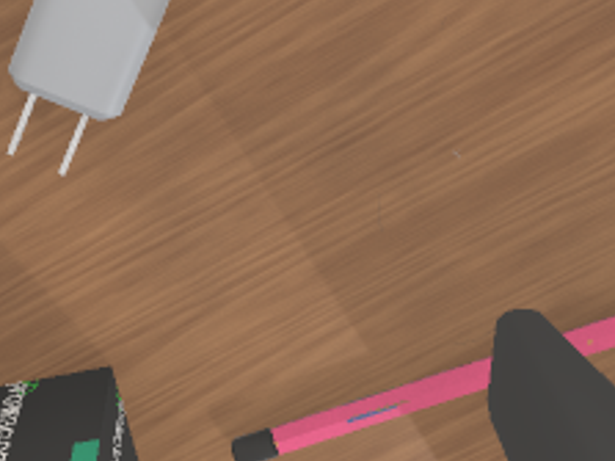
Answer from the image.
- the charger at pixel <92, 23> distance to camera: 21 cm
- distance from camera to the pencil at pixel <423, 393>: 27 cm
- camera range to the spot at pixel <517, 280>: 26 cm
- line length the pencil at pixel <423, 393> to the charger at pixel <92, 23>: 13 cm
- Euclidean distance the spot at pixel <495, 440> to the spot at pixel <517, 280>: 5 cm
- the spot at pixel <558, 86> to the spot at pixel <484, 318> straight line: 6 cm
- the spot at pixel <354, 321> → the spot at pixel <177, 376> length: 5 cm
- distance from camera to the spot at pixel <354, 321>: 26 cm
